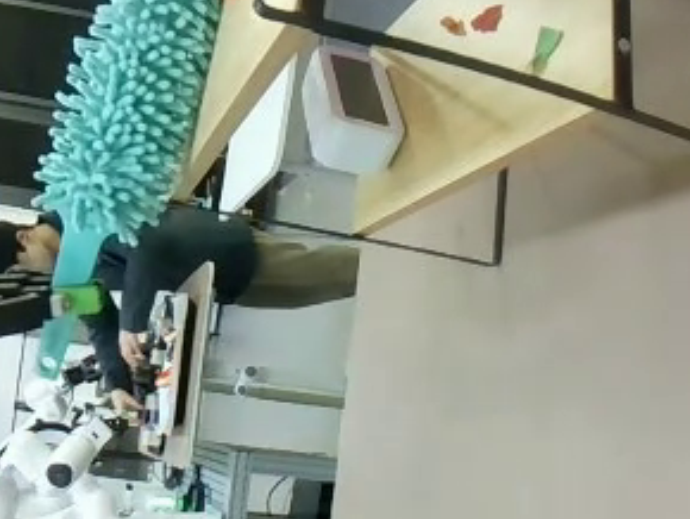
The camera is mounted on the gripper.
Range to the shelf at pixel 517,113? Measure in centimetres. Approx. 54.1 centimetres
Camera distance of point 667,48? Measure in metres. Approx. 0.666 metres
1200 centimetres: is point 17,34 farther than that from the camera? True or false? False
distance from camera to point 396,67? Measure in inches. Approx. 29.3 inches
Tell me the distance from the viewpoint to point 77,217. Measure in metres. Approx. 0.621 metres
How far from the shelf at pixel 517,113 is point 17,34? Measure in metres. Approx. 6.060 metres
